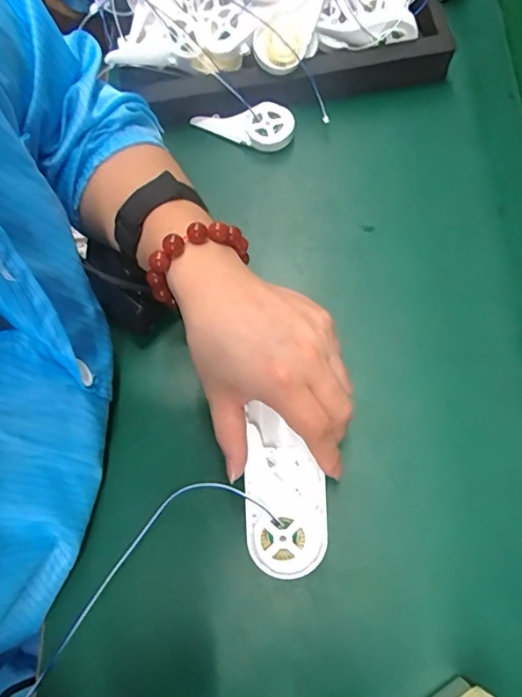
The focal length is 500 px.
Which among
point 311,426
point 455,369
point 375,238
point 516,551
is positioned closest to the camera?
point 311,426

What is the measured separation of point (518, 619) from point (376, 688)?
0.102m

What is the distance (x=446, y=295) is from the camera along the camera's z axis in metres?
0.404

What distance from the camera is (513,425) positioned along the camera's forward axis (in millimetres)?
360

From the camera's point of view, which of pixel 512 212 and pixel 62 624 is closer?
pixel 62 624

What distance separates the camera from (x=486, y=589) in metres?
0.328

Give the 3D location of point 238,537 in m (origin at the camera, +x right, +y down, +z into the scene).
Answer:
(-0.016, 0.133, 0.354)

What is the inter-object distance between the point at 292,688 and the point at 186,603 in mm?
86

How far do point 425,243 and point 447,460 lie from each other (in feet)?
0.583

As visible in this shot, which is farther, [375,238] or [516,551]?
[375,238]

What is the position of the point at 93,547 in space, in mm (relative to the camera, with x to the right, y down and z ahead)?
(-120, 143, 361)

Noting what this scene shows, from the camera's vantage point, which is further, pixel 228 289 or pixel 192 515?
pixel 192 515

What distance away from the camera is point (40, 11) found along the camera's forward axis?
0.326 m

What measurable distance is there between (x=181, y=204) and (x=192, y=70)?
19.5cm

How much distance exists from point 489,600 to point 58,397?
30.5 centimetres

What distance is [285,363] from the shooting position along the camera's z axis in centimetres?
29.7

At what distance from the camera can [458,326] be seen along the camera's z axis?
15.49 inches

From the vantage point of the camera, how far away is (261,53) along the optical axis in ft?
1.419

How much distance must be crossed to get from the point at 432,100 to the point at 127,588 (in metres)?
0.479

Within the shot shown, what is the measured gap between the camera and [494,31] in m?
0.479

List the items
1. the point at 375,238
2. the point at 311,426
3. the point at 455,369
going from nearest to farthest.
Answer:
the point at 311,426, the point at 455,369, the point at 375,238

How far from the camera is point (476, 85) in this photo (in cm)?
47.2

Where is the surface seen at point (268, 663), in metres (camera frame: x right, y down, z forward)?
(0.005, 0.204, 0.326)
